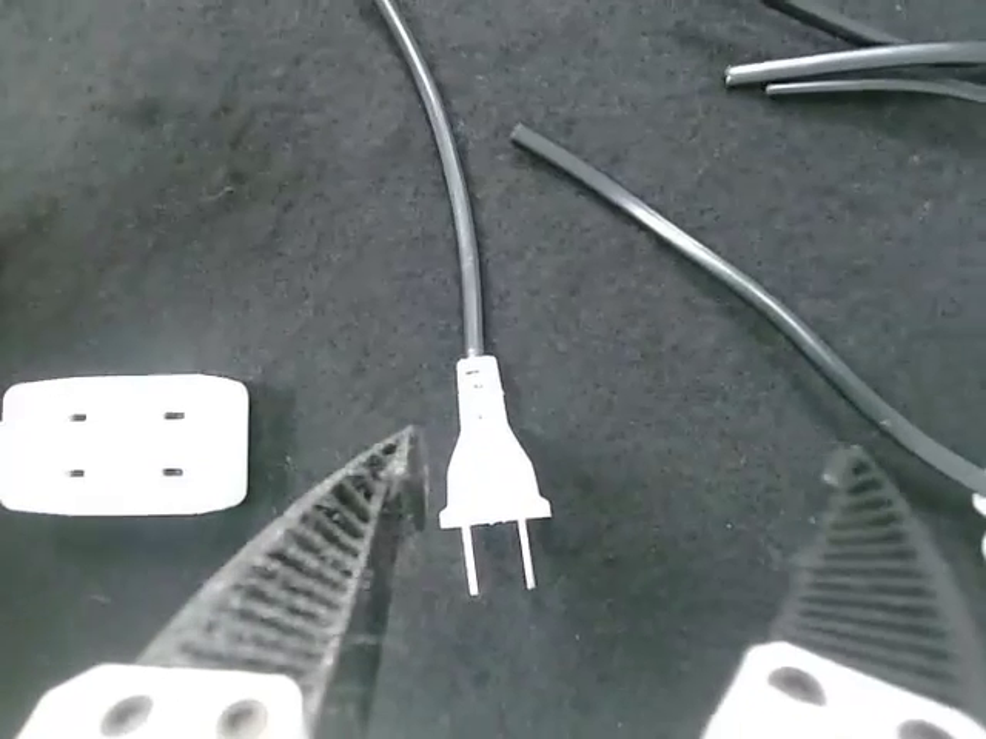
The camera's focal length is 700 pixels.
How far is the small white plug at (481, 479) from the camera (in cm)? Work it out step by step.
True span ≈ 1.9 cm
Edges: (446, 492), (529, 462)
Apparent span = sqrt((529 - 446)^2 + (492 - 462)^2) = 88 px
Distance = focal length * true span / apparent span = 700 * 1.9 / 88 = 15.1 cm
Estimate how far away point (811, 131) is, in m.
0.168
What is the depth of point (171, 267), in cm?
17.2
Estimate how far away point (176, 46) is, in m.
0.179
